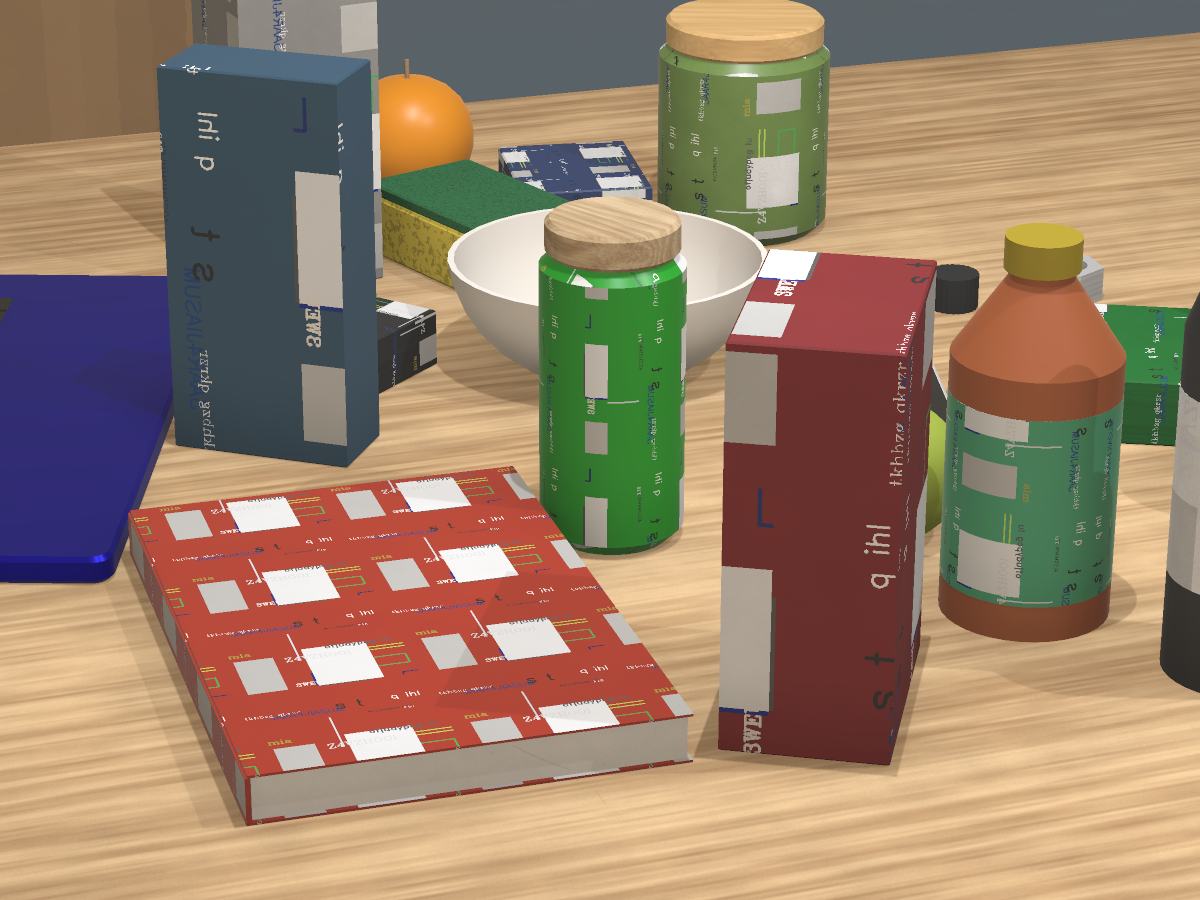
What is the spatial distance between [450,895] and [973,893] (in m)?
0.176

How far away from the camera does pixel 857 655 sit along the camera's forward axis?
118.3 centimetres

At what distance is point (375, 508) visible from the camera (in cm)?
136.3

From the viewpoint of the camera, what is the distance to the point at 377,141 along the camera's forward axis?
65.07 inches

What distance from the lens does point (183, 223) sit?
1.432m

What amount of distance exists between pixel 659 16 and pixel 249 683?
4289mm

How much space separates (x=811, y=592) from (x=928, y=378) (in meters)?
0.105

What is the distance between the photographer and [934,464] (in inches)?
53.26

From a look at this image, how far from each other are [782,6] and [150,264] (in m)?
0.356

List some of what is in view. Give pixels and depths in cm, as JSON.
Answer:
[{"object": "bottle", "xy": [1032, 450], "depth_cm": 126.2}, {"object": "jar", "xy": [745, 115], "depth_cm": 169.4}]

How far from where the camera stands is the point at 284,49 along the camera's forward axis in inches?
63.48

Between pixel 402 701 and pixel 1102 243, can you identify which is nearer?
pixel 402 701

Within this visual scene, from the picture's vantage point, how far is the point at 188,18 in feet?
12.779

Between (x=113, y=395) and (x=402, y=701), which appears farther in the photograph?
(x=113, y=395)

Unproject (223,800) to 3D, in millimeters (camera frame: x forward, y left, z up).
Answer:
(1173, 133, -124)

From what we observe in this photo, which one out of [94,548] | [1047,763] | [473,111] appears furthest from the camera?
[473,111]

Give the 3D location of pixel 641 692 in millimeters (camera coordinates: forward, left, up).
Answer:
(1209, -15, -88)

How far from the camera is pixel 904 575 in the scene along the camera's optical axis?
1.195m
